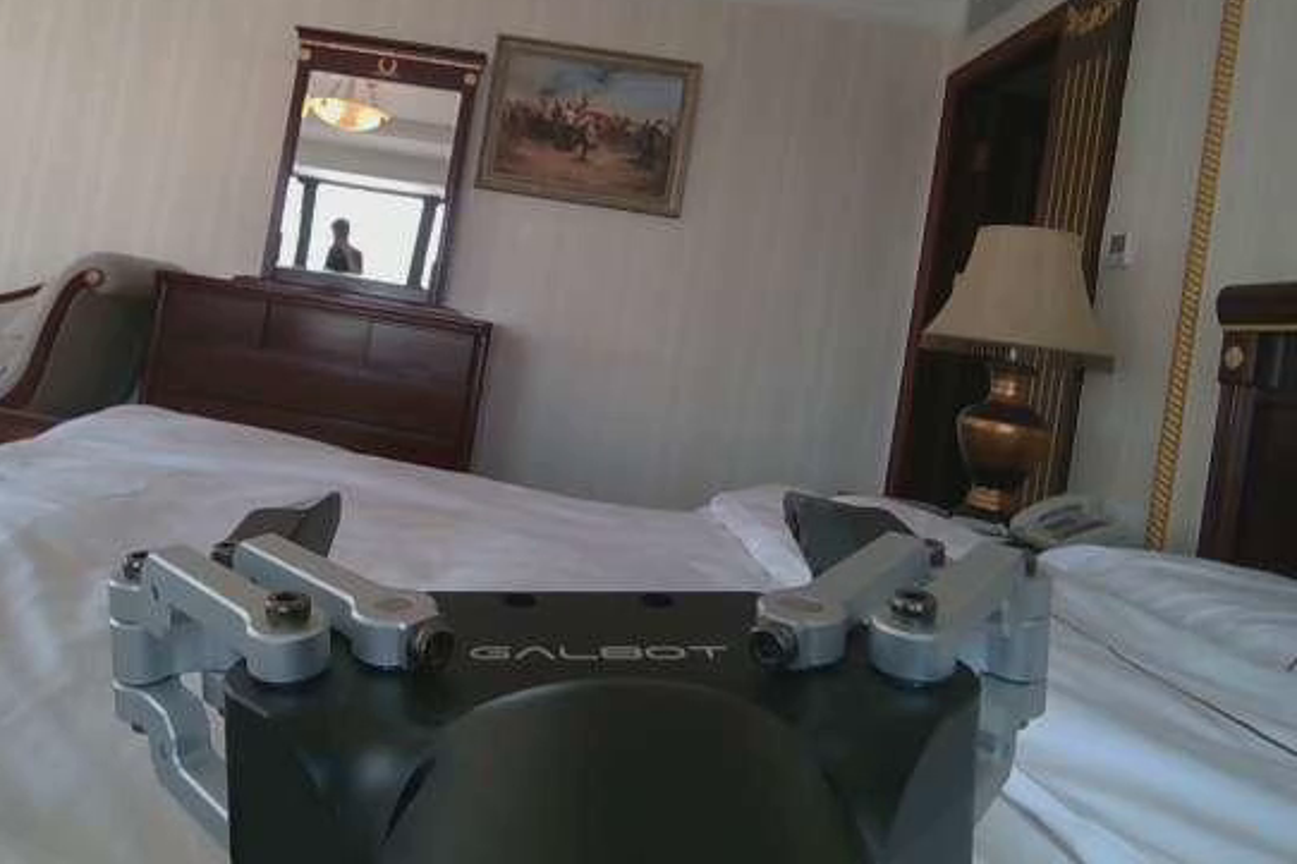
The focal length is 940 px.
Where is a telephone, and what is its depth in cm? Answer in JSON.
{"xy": [1066, 518], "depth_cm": 199.3}
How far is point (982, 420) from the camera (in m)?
2.313
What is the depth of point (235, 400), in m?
3.141
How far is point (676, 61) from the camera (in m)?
3.645
